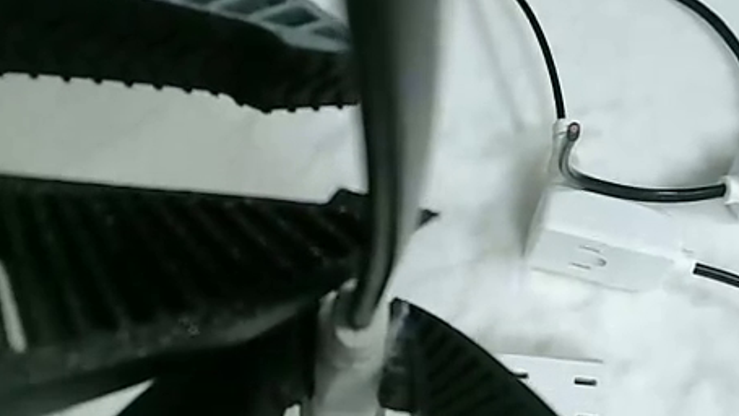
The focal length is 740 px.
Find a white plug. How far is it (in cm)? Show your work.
Location: (617, 242)
Edges: (545, 193), (674, 226)
Apparent size = sqrt((674 - 545)^2 + (226 - 193)^2) = 133 px
Real size: about 4.7 cm
Distance from the camera = focal length * real size / apparent size = 740 * 4.7 / 133 = 26.2 cm
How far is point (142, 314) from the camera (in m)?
0.08
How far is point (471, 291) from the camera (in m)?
0.27
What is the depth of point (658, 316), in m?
0.27
